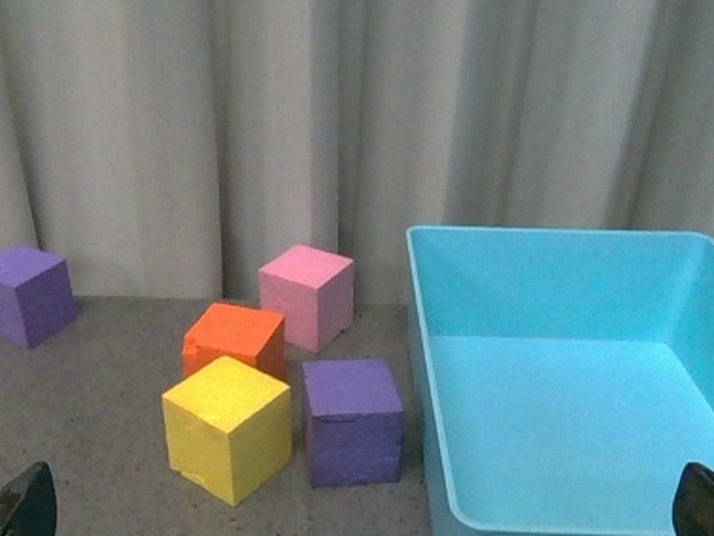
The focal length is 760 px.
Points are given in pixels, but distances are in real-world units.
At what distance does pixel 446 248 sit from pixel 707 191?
26.3 centimetres

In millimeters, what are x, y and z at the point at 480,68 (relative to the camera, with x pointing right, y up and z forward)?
(102, 166, 651)

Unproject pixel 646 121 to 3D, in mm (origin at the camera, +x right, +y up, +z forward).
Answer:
(253, 128, 694)

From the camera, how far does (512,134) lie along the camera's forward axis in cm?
71.8

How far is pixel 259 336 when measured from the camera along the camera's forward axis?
52.9 centimetres

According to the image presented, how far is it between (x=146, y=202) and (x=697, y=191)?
501mm

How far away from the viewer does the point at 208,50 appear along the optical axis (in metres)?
0.627

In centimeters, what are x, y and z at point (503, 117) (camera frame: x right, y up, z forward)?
(13.1, 13.5, 70.5)

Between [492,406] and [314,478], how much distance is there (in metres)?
0.161

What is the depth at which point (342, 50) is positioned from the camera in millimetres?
642

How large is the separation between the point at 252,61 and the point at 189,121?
7.3 centimetres

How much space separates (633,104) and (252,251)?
0.356 meters

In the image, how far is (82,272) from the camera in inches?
27.68

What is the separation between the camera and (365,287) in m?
0.747

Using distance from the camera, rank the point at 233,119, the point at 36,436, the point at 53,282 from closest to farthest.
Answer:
the point at 36,436 < the point at 53,282 < the point at 233,119

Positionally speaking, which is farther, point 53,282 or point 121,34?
point 53,282

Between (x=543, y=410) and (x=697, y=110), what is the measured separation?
32.3cm

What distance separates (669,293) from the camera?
2.124 feet

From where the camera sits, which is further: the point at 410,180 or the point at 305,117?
the point at 410,180

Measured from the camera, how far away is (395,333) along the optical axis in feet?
2.188

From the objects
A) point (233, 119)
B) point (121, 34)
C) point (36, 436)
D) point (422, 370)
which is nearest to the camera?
point (422, 370)

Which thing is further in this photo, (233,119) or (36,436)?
(233,119)

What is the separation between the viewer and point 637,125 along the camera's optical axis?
67.8 cm
